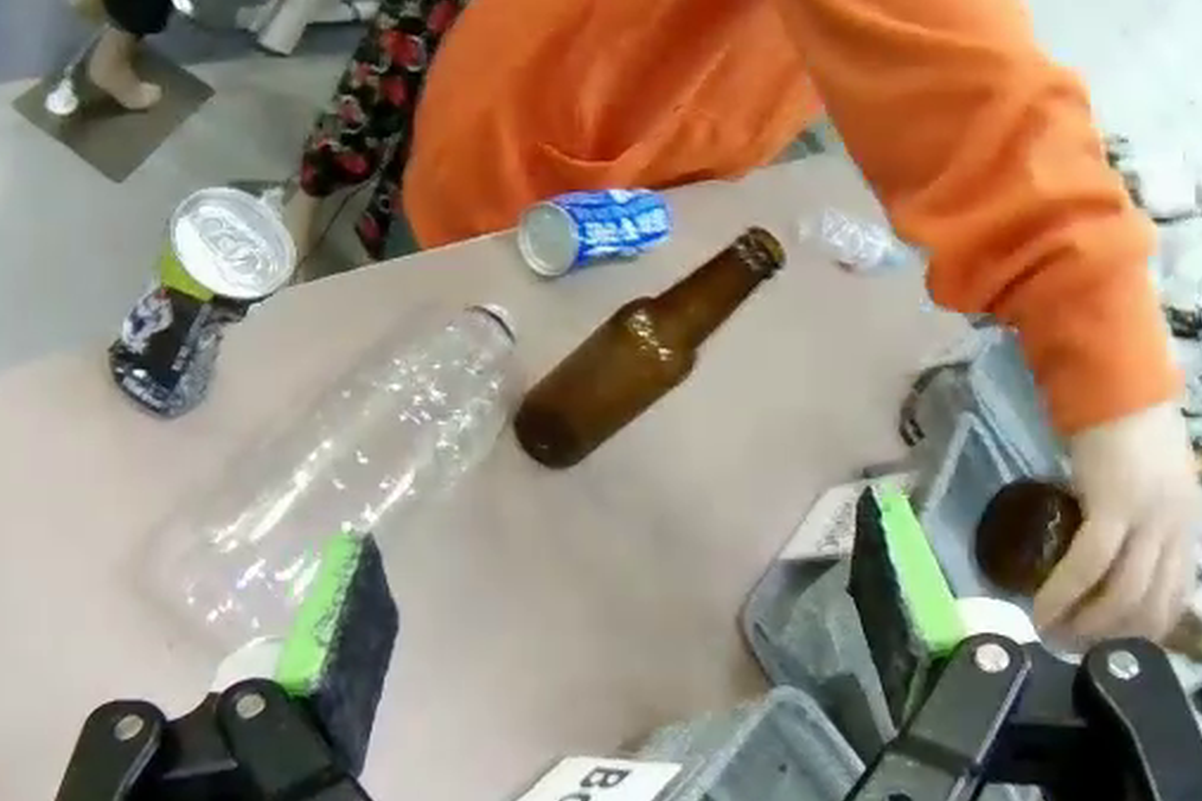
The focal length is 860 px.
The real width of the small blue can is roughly 5 cm.
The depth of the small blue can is 58 cm.
